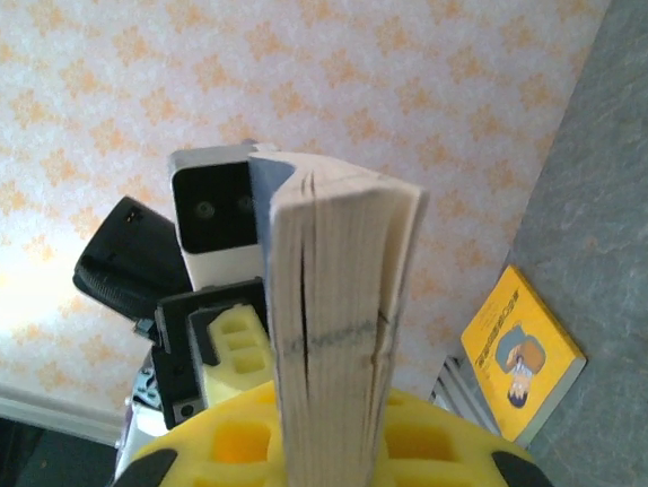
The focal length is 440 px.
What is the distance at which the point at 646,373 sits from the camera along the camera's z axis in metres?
0.39

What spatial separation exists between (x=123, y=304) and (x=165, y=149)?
467 mm

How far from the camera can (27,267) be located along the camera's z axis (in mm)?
729

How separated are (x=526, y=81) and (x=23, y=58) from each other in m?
0.78

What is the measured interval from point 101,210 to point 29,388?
13.63 inches

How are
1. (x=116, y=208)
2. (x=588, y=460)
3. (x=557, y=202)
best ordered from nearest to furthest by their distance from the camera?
1. (x=116, y=208)
2. (x=588, y=460)
3. (x=557, y=202)

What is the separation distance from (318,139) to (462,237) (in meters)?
0.29

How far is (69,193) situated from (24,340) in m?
0.27

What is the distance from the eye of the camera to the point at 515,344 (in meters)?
0.57

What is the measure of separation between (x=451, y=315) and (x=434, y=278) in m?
0.08

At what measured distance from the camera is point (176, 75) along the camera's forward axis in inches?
26.36

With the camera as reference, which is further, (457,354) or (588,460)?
(457,354)

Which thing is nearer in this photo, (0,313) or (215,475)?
(215,475)

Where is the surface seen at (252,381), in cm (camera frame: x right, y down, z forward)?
(-2.4, 4.6, 15.0)

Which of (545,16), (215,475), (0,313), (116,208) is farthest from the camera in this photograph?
(0,313)

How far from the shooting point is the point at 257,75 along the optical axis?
67.2 cm

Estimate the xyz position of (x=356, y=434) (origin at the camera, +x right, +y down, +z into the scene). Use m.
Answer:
(0.004, 0.024, 0.056)

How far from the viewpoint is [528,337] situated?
0.55 metres

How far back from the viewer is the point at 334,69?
2.211 feet

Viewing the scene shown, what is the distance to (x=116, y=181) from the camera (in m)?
0.70

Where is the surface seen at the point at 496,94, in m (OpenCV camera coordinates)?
(0.274, -0.237, 0.688)

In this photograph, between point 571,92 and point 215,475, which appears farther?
point 571,92

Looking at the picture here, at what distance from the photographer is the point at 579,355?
0.46 m
